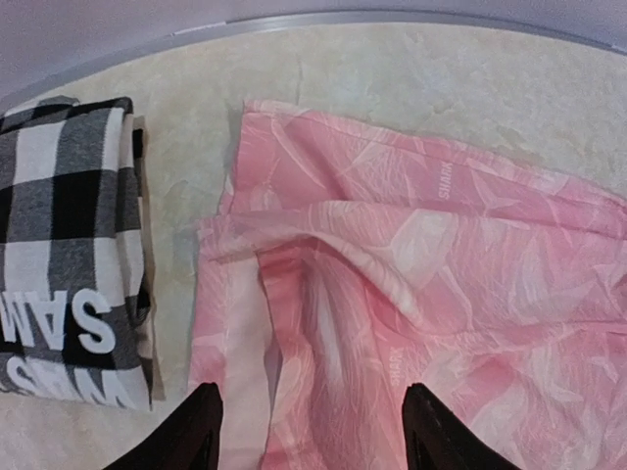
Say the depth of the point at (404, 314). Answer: 19.2 cm.
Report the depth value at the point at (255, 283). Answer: 19.8 cm.
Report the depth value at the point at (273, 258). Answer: 19.9 cm.
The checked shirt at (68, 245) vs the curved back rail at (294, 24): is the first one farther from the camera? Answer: No.
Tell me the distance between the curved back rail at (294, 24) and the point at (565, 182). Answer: 25.6 cm.
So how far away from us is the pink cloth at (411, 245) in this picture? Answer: 18.4 cm.
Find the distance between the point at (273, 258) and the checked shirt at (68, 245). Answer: 12.2 cm.
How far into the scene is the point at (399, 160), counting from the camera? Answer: 21.3 cm.
